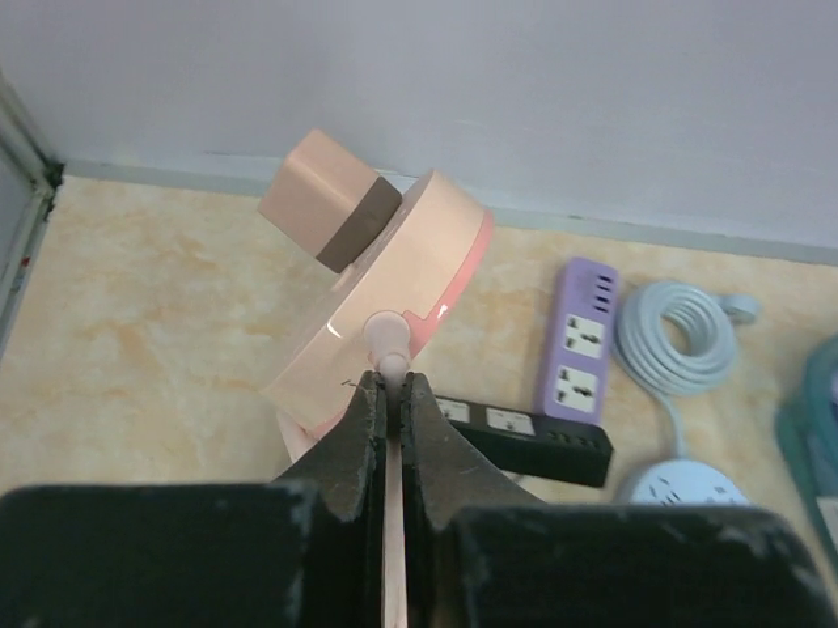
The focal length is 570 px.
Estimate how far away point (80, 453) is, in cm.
43.9
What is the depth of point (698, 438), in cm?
50.0
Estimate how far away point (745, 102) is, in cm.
44.7
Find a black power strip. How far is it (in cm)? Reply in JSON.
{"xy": [536, 445], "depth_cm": 41.7}
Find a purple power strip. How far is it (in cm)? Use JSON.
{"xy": [585, 297], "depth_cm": 50.8}
